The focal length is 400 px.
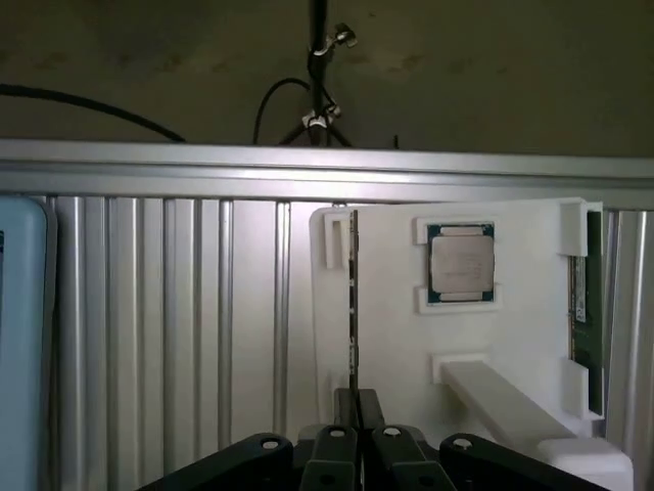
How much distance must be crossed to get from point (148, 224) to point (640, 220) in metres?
0.347

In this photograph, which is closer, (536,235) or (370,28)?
(536,235)

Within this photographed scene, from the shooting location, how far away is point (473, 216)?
0.864ft

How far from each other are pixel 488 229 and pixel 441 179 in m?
0.048

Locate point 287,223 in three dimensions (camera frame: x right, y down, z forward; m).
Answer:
(-0.027, -0.018, 0.279)

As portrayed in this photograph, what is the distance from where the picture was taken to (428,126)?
1126mm

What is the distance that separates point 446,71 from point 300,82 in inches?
16.35

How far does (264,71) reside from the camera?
1.107 meters

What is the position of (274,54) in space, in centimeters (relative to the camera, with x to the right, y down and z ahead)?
(-14.4, -54.1, 110.8)

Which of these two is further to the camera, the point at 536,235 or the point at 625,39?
the point at 625,39

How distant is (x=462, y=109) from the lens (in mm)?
1131

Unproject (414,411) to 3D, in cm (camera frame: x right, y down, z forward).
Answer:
(6.1, 11.2, 27.8)

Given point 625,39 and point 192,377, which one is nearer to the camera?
point 192,377

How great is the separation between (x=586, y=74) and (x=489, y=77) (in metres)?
0.285

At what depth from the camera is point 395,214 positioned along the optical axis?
0.272m

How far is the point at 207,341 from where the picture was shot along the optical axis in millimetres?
278

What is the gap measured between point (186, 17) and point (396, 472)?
129.0cm

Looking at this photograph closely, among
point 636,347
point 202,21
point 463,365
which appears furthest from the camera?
point 202,21

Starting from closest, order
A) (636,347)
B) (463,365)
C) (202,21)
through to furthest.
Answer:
(463,365)
(636,347)
(202,21)

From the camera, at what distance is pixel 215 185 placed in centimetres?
27.4

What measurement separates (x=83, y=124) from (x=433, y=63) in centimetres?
98.6

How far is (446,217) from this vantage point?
0.863ft

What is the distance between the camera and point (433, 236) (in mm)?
261
